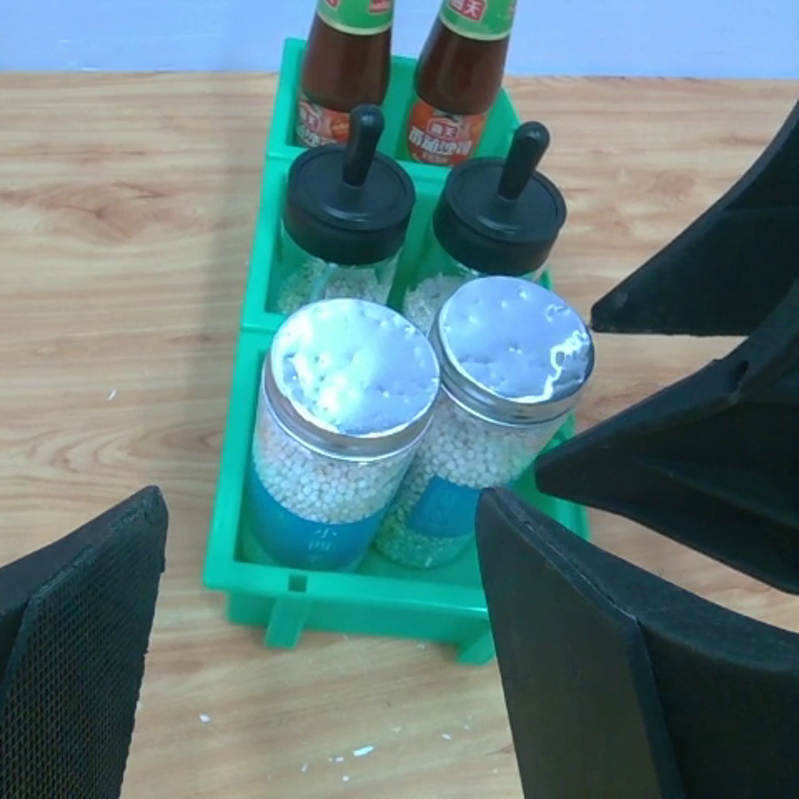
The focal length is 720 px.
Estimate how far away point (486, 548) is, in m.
0.143
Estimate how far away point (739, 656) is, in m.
0.064
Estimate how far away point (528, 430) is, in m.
0.249
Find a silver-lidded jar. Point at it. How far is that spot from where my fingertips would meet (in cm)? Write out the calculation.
Where the fingertips would meet: pixel (322, 496), depth ≈ 14.9 cm
Silver-lidded jar: pixel (350, 382), depth ≈ 22.7 cm
Ahead = object depth - fingertip depth = 22.7 - 14.9 = 7.8 cm
Right of the fingertips ≈ 0.9 cm
Down from the fingertips ≈ -2.6 cm
Distance = √(ahead² + right² + down²) = √(7.8² + 0.9² + (-2.6)²) = 8.3 cm
